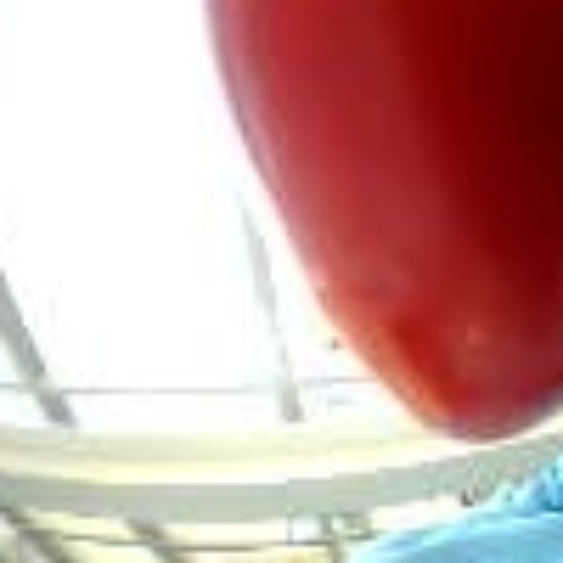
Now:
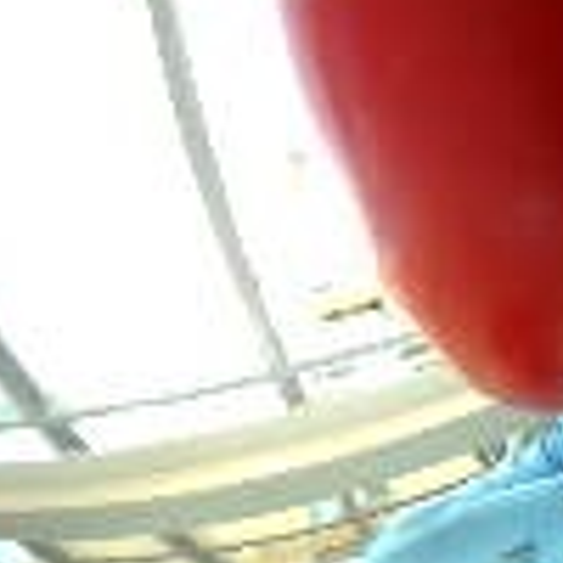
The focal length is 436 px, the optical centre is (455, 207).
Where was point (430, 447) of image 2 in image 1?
[422, 482]
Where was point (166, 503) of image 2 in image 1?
[143, 492]
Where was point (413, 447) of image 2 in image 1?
[404, 479]
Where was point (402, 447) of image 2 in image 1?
[393, 477]
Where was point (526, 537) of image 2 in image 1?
out of view
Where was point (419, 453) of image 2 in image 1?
[409, 486]
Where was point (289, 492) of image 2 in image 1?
[270, 503]
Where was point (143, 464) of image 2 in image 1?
[128, 450]
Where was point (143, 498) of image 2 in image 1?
[122, 482]
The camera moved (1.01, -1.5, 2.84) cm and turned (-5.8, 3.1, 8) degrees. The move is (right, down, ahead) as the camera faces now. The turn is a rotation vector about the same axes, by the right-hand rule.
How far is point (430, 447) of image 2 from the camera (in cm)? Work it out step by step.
In image 1: (422, 482)
Lens distortion: too large to triangulate
Estimated depth ≈ 144.5 cm
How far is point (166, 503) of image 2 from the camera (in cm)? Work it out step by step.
In image 1: (143, 492)
Lens distortion: too large to triangulate
Estimated depth ≈ 116.5 cm
